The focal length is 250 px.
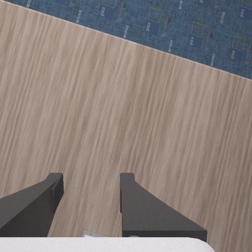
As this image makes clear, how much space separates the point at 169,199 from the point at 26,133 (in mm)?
112

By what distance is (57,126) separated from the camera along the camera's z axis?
0.557 ft

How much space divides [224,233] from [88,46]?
17.1 centimetres

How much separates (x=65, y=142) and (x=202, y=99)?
107mm

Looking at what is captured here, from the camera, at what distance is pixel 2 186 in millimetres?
161

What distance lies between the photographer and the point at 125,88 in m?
0.180

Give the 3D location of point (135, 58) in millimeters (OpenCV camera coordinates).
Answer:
(7, -50, 182)

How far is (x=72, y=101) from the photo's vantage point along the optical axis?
0.566 feet

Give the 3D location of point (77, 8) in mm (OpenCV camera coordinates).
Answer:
(-182, -444, 929)

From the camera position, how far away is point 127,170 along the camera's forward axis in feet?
0.581

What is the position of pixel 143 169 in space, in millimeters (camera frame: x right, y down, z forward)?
(12, 31, 179)

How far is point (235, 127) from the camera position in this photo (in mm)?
194

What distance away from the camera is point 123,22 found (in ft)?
3.146

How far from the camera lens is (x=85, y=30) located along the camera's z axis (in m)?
0.177

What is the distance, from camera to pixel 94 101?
17.5 cm
